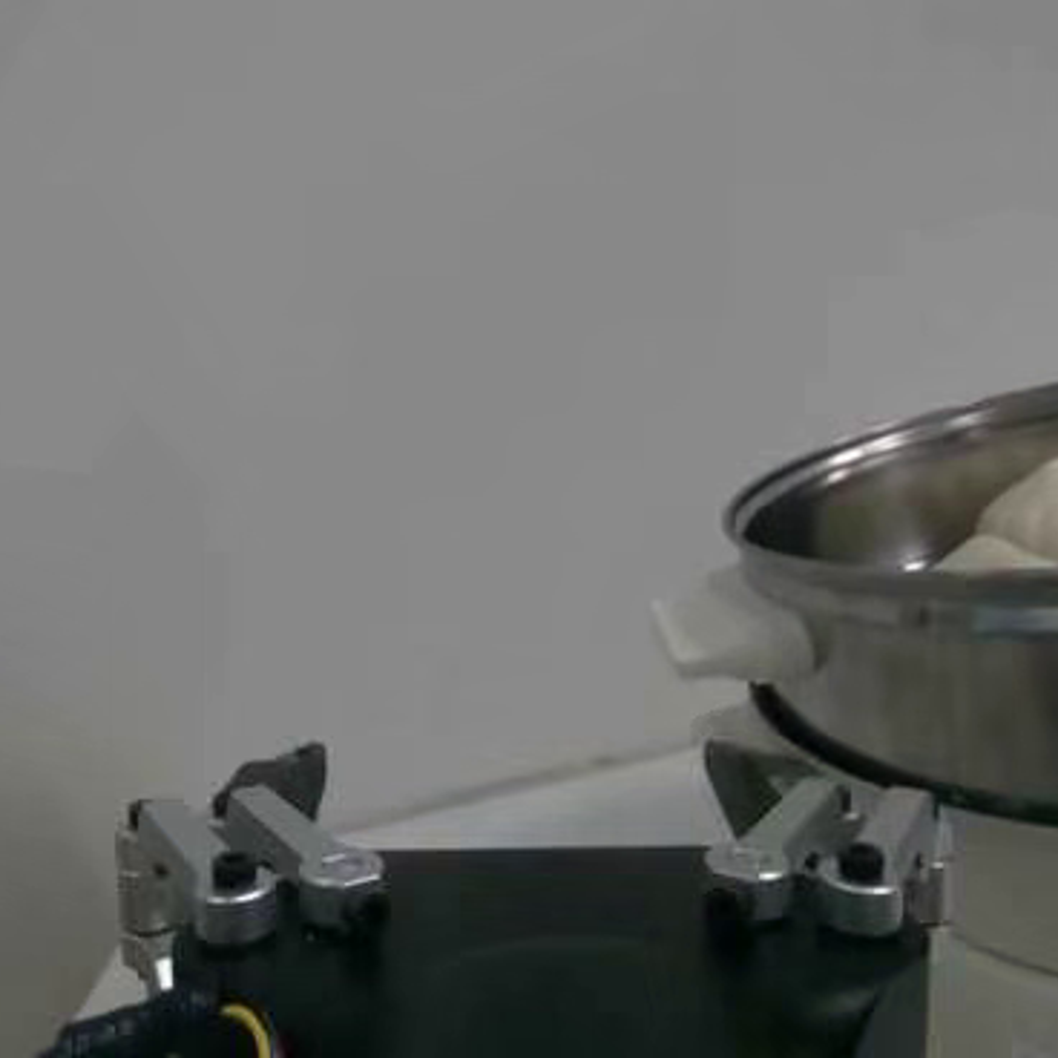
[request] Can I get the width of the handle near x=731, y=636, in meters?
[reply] roughly 0.043m
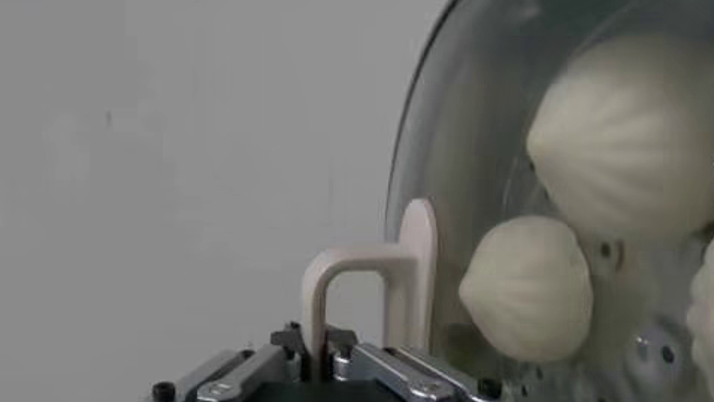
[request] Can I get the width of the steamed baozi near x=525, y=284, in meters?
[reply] roughly 0.061m
